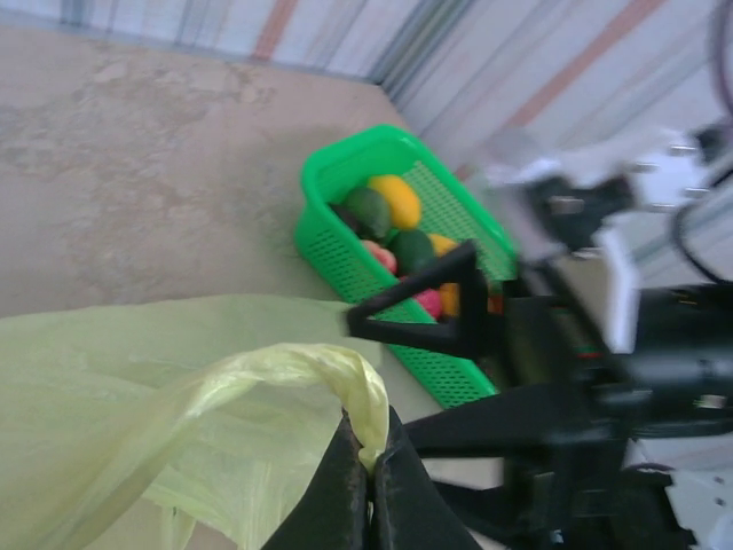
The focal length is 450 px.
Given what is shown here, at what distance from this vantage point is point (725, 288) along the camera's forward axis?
0.175 m

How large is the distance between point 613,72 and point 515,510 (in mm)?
723

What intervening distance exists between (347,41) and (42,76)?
505 mm

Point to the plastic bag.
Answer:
(172, 378)

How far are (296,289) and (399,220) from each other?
7.37 inches

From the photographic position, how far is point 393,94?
3.026ft

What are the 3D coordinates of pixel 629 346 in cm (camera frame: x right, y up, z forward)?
(9.7, -2.7, 16.0)

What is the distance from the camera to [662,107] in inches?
25.09

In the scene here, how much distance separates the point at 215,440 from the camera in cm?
35.1

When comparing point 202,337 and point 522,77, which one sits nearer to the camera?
point 202,337

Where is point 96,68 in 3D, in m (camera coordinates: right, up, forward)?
(-0.293, 0.225, 0.487)

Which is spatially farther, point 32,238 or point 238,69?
point 238,69

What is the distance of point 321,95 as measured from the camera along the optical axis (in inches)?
28.91

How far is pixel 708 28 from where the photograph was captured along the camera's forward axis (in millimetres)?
592

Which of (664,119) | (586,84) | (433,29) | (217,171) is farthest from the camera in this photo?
(433,29)

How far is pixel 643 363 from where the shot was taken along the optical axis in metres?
0.159

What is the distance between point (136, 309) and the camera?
37.1cm

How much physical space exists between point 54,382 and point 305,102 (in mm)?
528
